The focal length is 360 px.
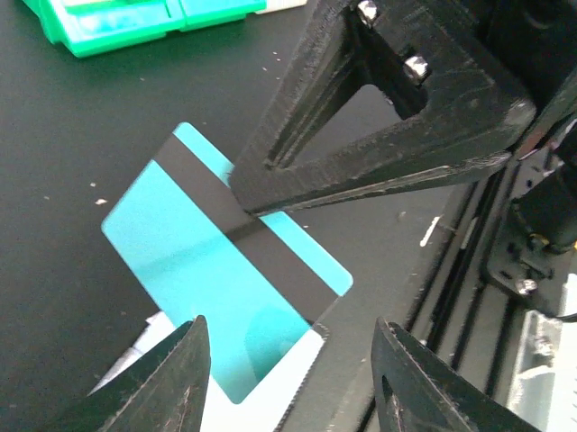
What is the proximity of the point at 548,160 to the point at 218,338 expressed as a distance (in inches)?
18.66

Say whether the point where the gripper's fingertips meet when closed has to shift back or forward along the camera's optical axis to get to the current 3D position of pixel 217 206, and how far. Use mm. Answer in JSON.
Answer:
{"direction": "forward", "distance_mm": 23}

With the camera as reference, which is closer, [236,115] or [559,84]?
[559,84]

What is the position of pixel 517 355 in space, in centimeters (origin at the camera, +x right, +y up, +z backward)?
(17.6, -10.5, -27.0)

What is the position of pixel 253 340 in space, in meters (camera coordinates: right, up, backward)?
(-0.011, -0.036, -0.105)

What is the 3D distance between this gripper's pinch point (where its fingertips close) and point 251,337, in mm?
15

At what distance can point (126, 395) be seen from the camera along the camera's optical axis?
0.057 m

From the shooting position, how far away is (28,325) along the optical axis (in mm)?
206

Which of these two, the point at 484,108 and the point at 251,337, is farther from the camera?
the point at 251,337

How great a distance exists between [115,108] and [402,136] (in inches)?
12.21

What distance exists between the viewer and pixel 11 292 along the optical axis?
21.4 centimetres

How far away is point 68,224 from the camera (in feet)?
0.812

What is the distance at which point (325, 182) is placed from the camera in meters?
0.096

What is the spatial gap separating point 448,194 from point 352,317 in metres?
0.184

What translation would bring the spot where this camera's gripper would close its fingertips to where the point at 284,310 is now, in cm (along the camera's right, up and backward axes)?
(-0.2, 0.6, -0.8)

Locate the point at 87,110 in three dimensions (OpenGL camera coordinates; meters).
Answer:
(-0.179, 0.096, -0.311)

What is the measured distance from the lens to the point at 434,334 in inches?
10.82

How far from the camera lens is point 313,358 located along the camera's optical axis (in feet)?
0.766

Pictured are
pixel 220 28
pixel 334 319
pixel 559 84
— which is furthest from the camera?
pixel 220 28

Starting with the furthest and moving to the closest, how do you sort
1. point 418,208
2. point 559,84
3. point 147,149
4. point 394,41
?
point 418,208 → point 147,149 → point 394,41 → point 559,84

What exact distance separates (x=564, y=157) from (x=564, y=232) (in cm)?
6.7

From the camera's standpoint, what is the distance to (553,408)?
0.251 meters

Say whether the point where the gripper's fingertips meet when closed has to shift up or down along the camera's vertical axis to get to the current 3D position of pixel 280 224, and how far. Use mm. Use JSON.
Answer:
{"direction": "up", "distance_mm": 31}

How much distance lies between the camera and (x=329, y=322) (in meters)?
0.253

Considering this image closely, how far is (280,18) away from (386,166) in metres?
0.479

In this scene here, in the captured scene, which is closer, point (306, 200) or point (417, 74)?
point (417, 74)

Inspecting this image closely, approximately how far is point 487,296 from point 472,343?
1.93 inches
